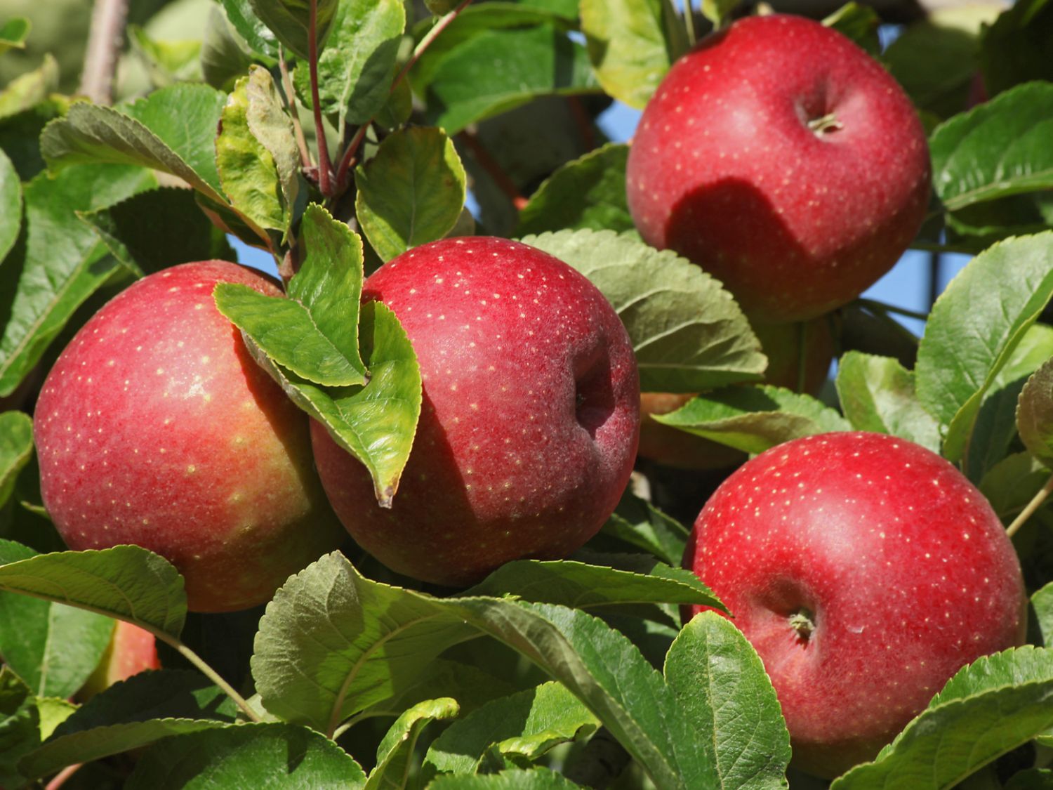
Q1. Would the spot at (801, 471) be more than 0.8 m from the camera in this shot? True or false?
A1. false

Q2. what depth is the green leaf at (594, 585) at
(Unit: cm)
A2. 38.5

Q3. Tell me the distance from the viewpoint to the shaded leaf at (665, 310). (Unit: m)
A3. 0.461

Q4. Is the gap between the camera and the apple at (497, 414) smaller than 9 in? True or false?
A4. false

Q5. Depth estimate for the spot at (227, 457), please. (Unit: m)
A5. 0.392

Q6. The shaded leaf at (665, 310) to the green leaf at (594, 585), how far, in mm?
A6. 101

